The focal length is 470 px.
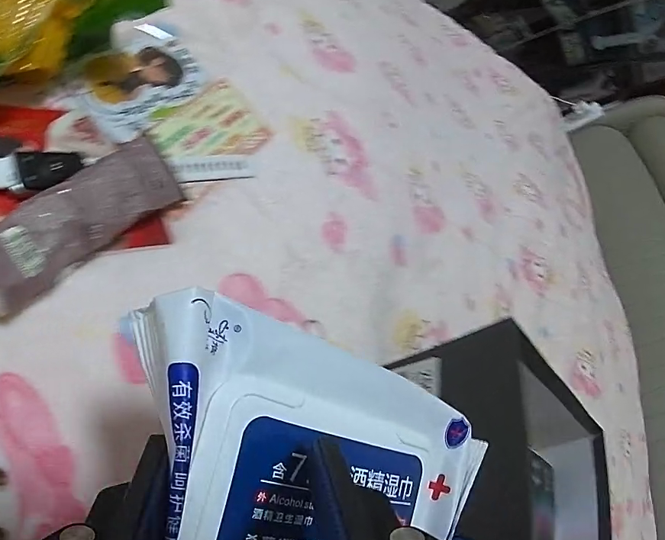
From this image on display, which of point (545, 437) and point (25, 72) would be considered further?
point (545, 437)

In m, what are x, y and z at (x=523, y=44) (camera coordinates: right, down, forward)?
(0.881, -1.003, 1.792)

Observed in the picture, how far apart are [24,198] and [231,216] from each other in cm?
11.8

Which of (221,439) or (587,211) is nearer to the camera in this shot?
(221,439)

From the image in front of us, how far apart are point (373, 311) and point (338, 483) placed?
232 millimetres

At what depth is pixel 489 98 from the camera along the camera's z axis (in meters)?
0.949

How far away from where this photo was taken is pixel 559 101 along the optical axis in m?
1.286

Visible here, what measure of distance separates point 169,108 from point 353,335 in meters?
0.182

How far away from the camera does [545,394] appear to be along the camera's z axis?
35.6 centimetres

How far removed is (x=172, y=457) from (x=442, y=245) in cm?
42.5

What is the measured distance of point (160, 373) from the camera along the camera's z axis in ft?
0.328

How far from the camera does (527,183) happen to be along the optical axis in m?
0.828

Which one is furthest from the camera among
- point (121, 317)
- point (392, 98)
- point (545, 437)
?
point (392, 98)

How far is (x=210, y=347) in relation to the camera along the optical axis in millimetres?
109

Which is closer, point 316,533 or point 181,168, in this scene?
point 316,533

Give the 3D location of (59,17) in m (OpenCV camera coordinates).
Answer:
(-0.124, -0.130, 0.177)

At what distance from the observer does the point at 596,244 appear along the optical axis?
101.8cm

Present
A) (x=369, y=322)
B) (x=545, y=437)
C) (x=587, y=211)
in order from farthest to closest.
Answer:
(x=587, y=211) > (x=545, y=437) > (x=369, y=322)

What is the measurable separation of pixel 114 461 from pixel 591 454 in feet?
1.592

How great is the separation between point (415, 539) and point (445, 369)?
0.739ft

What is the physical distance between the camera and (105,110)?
23.4 centimetres

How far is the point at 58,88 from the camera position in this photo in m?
0.215

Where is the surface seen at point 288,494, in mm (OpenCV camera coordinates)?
(-10, 60, 115)
